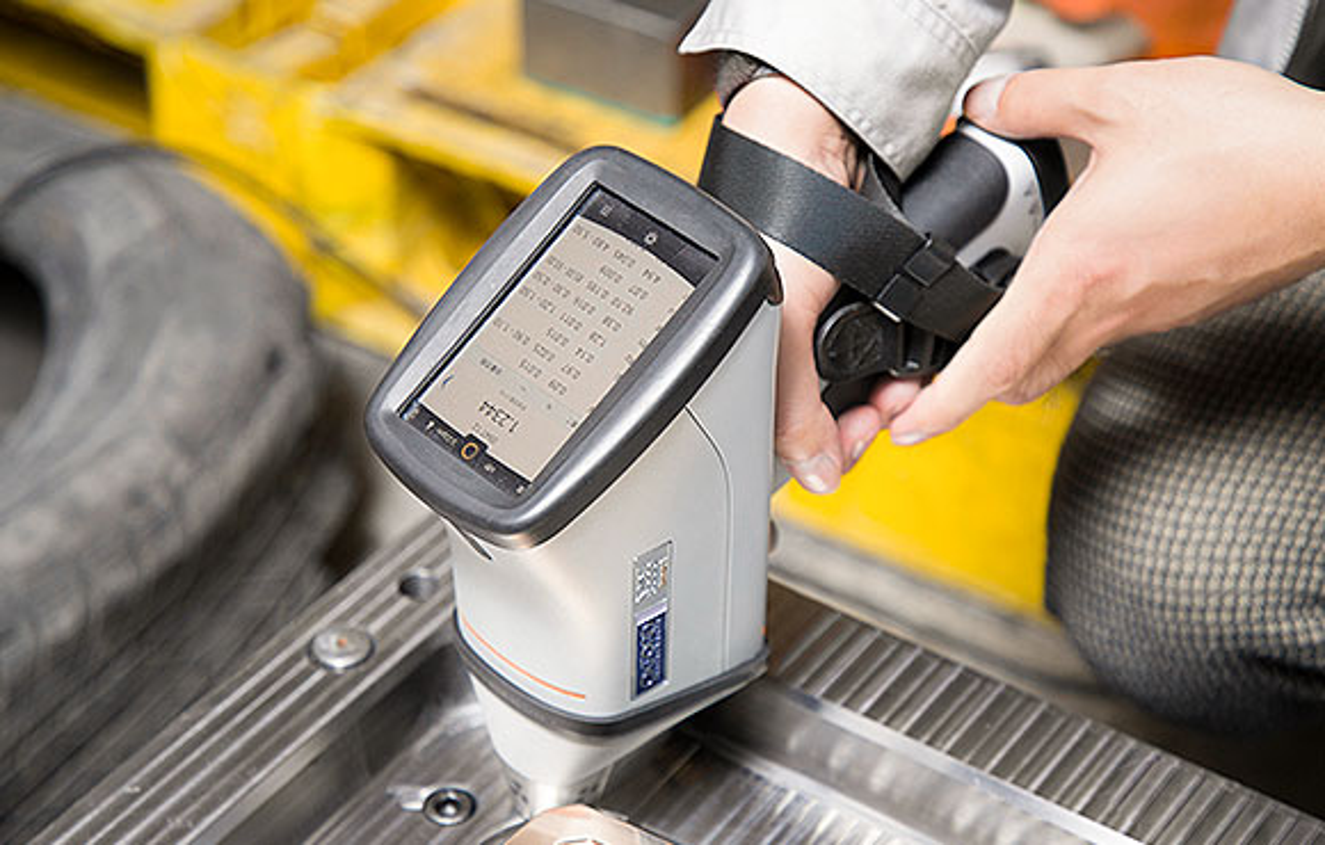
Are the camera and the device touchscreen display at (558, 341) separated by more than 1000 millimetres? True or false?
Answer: False
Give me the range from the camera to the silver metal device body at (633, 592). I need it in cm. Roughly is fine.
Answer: 82
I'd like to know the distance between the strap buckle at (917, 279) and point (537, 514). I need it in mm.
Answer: 196
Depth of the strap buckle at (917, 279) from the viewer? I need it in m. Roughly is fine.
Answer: 0.88
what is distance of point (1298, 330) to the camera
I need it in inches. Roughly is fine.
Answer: 41
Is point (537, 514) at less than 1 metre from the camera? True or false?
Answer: True
